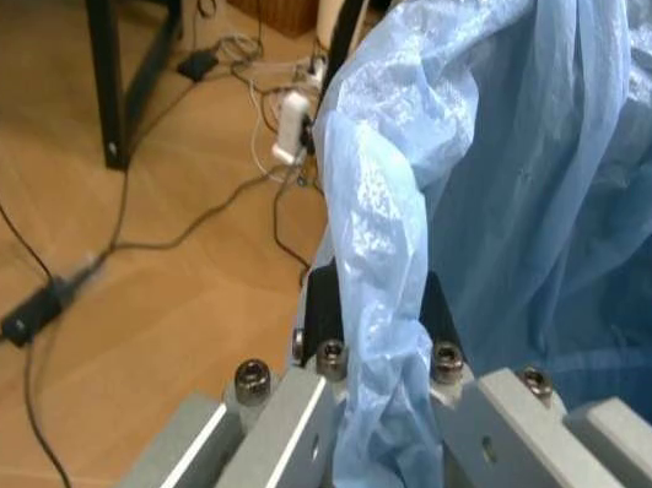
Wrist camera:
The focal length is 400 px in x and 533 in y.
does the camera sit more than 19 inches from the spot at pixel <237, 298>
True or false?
true
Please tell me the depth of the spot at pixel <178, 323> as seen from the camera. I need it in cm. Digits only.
90.4
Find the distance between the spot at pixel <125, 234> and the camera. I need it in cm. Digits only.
101.5
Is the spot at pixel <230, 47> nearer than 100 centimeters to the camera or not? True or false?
false
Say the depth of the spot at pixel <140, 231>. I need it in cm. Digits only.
103.3
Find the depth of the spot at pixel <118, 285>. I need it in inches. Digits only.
36.6
